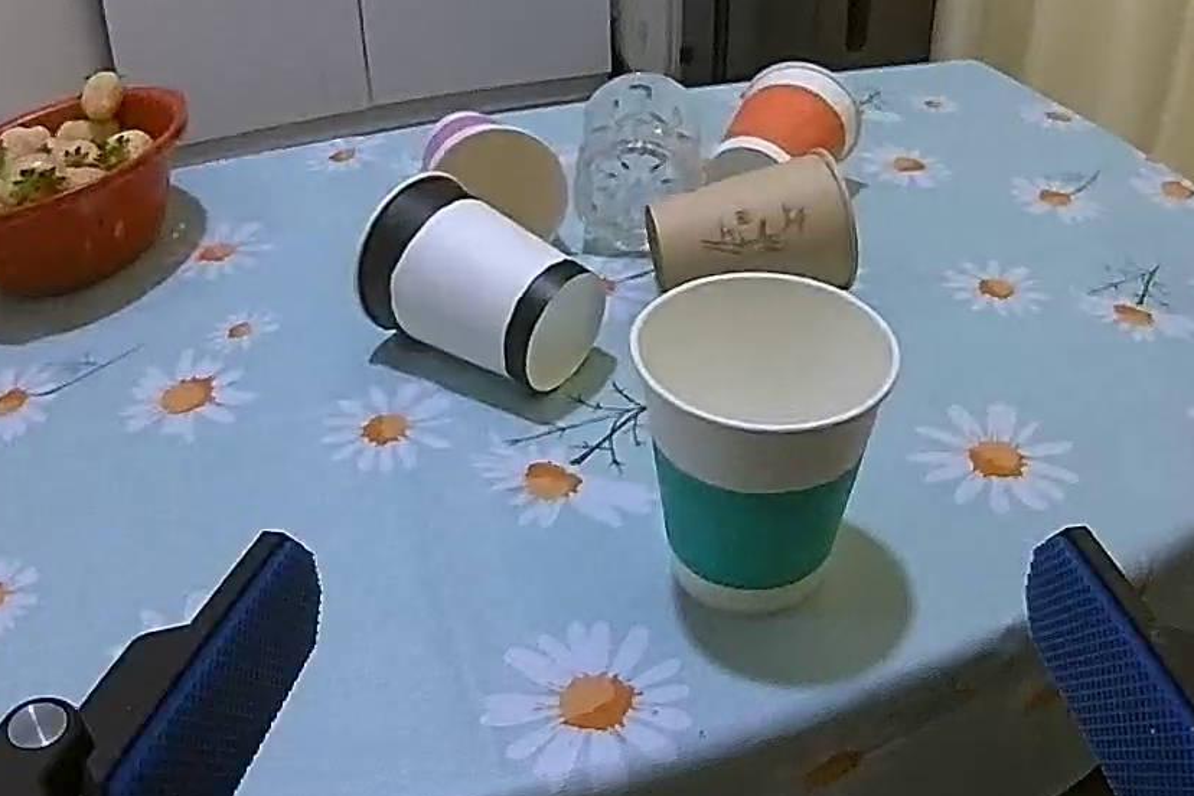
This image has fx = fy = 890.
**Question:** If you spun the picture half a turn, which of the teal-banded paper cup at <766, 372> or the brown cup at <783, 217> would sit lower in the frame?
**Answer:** the brown cup

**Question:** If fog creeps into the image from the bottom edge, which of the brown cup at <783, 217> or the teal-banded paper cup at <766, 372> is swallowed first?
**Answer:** the teal-banded paper cup

